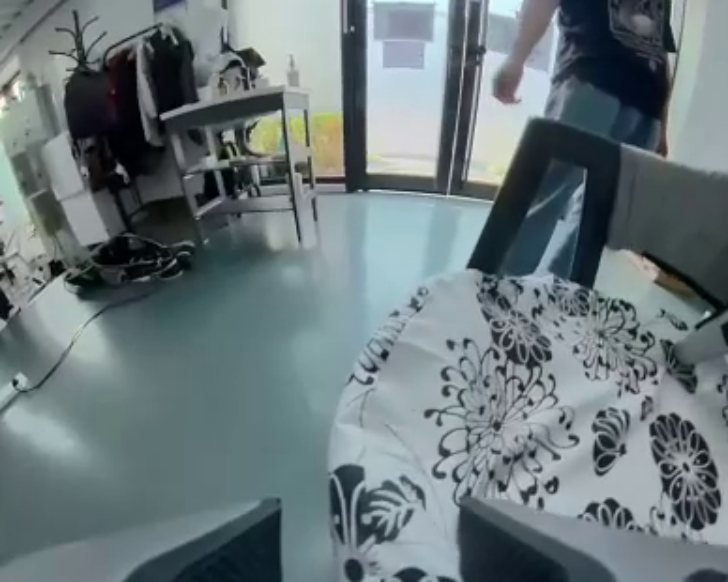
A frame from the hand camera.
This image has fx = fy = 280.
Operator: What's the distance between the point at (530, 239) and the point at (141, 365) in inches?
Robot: 53.4 inches.
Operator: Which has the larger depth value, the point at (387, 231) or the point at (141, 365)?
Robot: The point at (387, 231).
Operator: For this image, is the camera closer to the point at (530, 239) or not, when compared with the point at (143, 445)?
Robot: No.
